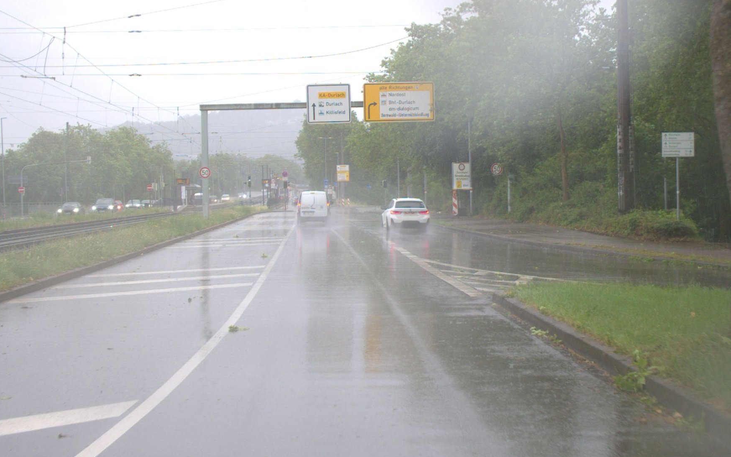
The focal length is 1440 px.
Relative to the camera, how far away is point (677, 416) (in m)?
9.93

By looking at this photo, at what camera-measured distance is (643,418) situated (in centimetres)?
996

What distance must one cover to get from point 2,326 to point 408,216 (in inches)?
1686

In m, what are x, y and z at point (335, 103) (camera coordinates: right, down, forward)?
(-1.57, -6.35, 73.82)

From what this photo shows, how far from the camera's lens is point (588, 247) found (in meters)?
40.1

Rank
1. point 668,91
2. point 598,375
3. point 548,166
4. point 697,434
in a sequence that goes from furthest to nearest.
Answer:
point 548,166, point 668,91, point 598,375, point 697,434

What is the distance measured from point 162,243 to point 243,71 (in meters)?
35.1

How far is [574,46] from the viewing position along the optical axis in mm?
60039

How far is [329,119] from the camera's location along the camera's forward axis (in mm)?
73877

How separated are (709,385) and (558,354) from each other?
368cm

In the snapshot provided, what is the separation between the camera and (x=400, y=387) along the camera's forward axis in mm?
74011

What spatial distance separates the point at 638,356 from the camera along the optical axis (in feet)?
40.9

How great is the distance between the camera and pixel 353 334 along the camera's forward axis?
74175 millimetres

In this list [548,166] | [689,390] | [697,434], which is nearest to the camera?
[697,434]

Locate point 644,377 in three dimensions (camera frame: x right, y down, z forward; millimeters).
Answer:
(2196, 1160, 11324)

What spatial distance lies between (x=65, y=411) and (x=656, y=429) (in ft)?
13.5

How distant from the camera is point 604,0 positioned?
62623 millimetres

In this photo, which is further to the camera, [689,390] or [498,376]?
[498,376]

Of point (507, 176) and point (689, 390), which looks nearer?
point (689, 390)

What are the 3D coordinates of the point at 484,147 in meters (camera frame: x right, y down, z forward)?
(5.89, -3.97, 71.43)

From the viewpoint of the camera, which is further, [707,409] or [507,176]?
[507,176]

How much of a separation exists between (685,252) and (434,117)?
126 ft

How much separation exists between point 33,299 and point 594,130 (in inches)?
2303
